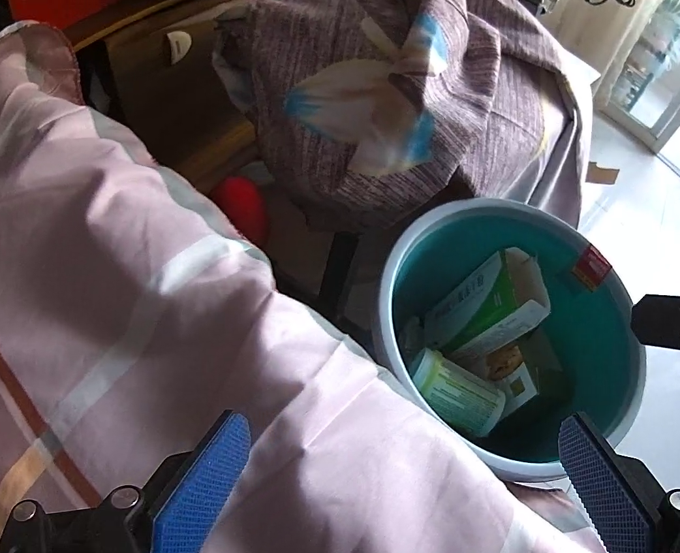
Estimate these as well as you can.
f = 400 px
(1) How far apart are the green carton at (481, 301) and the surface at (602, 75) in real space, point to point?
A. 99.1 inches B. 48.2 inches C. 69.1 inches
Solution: B
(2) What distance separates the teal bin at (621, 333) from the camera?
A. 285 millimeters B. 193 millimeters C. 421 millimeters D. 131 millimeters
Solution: A
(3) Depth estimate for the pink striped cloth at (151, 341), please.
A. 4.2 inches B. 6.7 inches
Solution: B
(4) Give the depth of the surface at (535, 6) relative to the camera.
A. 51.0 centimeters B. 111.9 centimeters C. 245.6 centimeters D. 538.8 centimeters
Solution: A
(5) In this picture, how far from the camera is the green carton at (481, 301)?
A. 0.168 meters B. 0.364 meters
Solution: B
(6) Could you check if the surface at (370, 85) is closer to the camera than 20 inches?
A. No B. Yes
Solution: B
